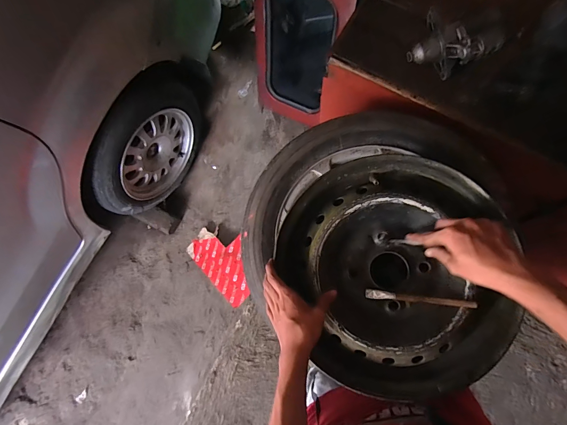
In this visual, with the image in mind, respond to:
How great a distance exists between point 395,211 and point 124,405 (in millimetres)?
1442

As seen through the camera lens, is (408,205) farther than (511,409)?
No

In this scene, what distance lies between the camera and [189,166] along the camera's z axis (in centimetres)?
152.6

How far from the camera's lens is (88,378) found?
4.593 ft

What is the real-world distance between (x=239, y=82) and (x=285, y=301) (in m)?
1.418

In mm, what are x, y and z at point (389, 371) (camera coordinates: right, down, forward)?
(168, 252, 518)

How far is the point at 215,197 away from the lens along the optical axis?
5.104 ft

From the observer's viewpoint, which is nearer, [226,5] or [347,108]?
[347,108]

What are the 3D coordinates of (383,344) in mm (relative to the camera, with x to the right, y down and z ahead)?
(162, 213, 525)

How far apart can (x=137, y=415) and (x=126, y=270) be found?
0.603 metres

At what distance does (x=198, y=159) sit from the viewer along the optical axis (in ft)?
5.120

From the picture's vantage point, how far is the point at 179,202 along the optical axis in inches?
59.78

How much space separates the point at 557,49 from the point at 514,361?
1022mm

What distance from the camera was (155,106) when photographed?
1.221 m

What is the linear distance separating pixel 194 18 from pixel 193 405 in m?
1.440

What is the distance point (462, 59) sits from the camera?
0.686m

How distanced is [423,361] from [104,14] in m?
1.127

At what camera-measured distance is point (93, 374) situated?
55.42 inches

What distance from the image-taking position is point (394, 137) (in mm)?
699

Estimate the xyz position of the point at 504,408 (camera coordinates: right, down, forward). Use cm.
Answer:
(77.0, 68.3, 113.5)

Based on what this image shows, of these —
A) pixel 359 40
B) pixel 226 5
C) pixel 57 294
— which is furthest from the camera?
pixel 226 5

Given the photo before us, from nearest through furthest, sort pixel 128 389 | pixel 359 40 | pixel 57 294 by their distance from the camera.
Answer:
pixel 359 40 < pixel 57 294 < pixel 128 389
